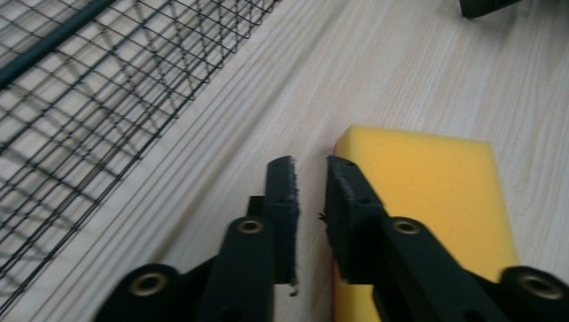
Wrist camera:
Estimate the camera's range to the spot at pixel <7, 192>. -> Roughly 0.126 meters from the viewpoint.
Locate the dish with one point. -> The camera can't see the dish from here.
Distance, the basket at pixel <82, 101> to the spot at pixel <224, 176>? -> Just about 0.082 meters.
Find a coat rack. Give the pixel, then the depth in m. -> I don't see any coat rack in this image.
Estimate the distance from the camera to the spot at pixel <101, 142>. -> About 0.140 meters.
